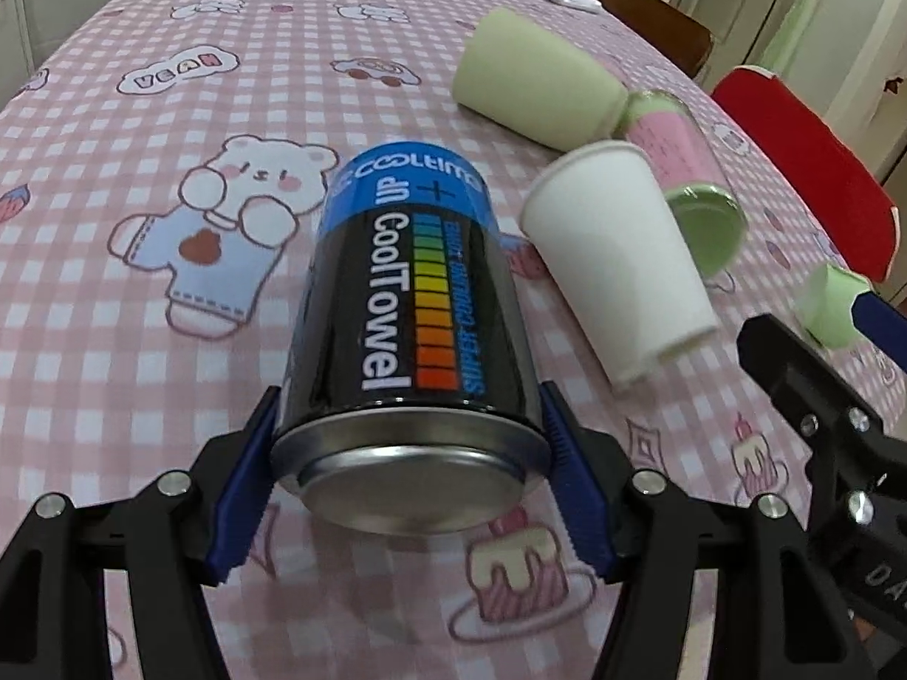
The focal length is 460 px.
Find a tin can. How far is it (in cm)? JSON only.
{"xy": [411, 427], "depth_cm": 8.0}
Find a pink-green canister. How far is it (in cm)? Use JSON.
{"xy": [693, 183], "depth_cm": 19.7}
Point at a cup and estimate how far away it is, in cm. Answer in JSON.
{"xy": [603, 230], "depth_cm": 17.0}
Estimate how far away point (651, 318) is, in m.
0.153
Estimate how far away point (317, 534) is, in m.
0.126
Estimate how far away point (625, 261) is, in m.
0.163
